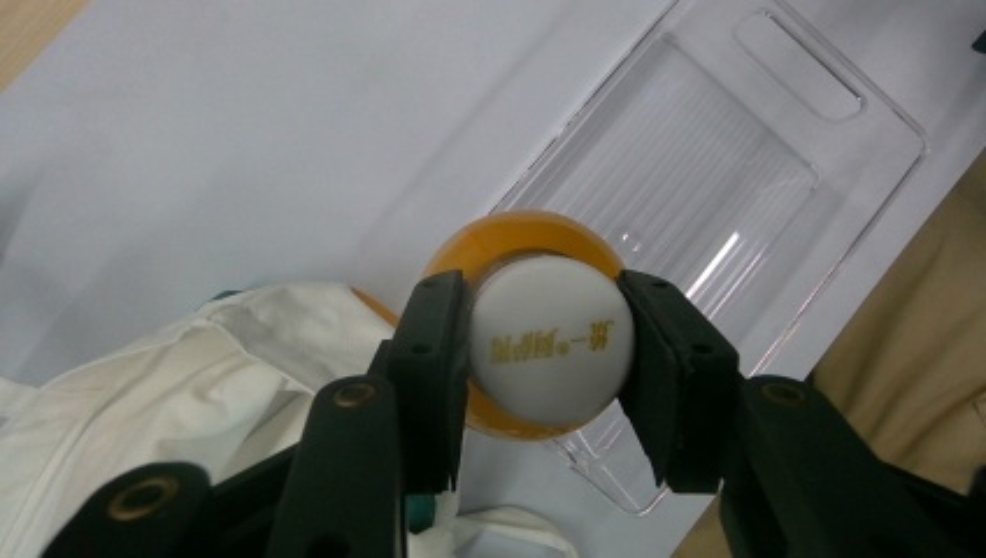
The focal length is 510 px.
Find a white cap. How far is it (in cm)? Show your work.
Location: (552, 319)
Edge pixels: (551, 256), (551, 424)
Size in pixels = 424 - 256 = 168 px
Actual size ≈ 3.0 cm
Depth = focal length · actual size / size in pixels = 510 · 3.0 / 168 = 9.1 cm
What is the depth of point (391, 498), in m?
0.052
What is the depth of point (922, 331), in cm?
43.4
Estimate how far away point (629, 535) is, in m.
0.321
